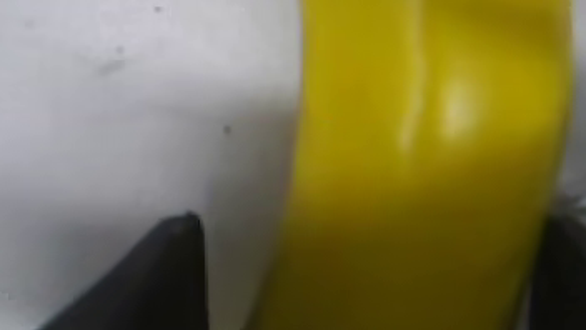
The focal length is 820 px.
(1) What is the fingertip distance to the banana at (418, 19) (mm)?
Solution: The fingertips are 45 mm from the banana at (418, 19).
